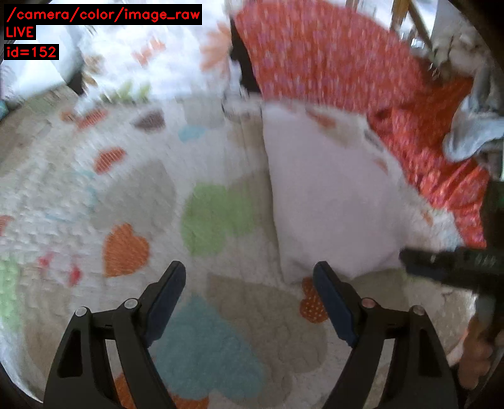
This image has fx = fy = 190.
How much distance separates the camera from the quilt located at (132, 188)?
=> Approximately 21.1 cm
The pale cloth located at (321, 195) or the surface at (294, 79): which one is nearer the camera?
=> The pale cloth located at (321, 195)
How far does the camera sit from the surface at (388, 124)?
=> Approximately 46.3 cm
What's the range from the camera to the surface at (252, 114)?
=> Approximately 36.7 cm
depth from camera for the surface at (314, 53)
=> Approximately 39.3 cm
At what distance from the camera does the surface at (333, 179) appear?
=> Approximately 21.9 cm
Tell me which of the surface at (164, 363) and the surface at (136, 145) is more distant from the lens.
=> The surface at (136, 145)
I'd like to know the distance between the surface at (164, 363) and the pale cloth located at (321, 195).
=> Approximately 21.6 cm
